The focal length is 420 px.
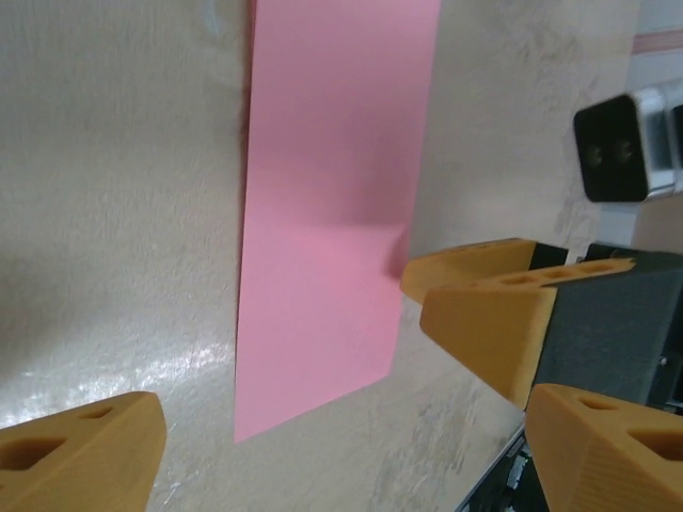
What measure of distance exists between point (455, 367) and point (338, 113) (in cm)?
21.3

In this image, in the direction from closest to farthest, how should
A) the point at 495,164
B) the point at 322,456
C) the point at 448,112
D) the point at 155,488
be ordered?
the point at 155,488, the point at 322,456, the point at 448,112, the point at 495,164

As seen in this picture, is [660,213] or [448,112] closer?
[660,213]

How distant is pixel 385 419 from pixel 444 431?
0.095 m

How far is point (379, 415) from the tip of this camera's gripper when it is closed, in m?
0.154

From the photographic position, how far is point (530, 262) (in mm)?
192

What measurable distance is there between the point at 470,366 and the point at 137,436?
9.1 centimetres

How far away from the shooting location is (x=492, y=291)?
0.122m

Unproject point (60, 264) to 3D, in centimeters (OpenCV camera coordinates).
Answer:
(-6.9, 0.3, 10.3)

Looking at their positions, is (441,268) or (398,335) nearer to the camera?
(441,268)

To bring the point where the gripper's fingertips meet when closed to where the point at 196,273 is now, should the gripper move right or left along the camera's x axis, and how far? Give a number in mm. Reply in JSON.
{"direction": "left", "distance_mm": 46}

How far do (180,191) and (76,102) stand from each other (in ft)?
0.112

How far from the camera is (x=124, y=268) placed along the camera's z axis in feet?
0.378

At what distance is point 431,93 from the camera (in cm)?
21.3

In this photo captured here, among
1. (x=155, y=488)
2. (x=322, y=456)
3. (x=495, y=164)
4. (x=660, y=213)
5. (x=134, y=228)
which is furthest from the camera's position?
(x=495, y=164)

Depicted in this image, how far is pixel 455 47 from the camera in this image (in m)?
0.221

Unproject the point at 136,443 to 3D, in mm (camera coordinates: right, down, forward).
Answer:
(-41, 38, 83)

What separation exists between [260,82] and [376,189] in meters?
0.076

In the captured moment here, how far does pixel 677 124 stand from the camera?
140 millimetres

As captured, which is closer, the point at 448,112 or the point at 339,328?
the point at 339,328

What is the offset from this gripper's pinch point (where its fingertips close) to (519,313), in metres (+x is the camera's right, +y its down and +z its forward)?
(0.050, -0.018, 0.022)

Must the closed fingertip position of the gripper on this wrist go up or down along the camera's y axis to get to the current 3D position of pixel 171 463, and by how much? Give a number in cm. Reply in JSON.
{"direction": "down", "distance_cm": 3.6}

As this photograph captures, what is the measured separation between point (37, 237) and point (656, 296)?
0.522 ft

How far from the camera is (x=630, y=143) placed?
0.155 meters

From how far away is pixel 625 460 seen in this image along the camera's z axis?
0.062 meters

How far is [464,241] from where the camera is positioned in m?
0.274

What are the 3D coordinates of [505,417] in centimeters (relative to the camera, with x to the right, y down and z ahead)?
(17.5, 17.1, 42.9)
